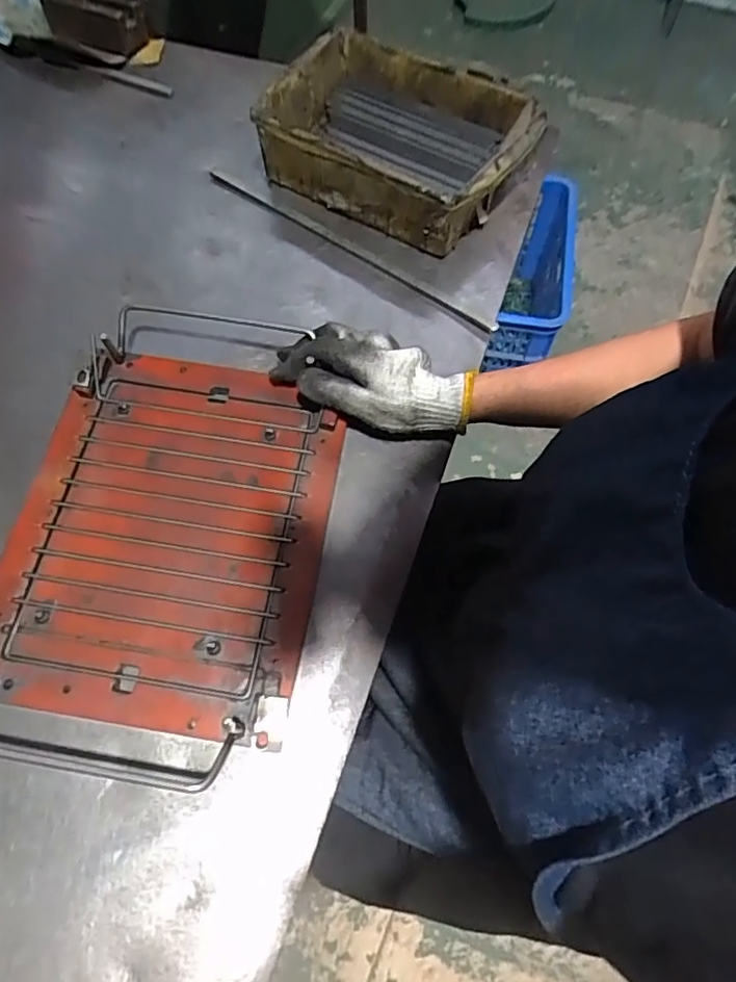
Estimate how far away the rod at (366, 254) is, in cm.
60.9
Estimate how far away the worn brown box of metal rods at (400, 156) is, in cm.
61.5
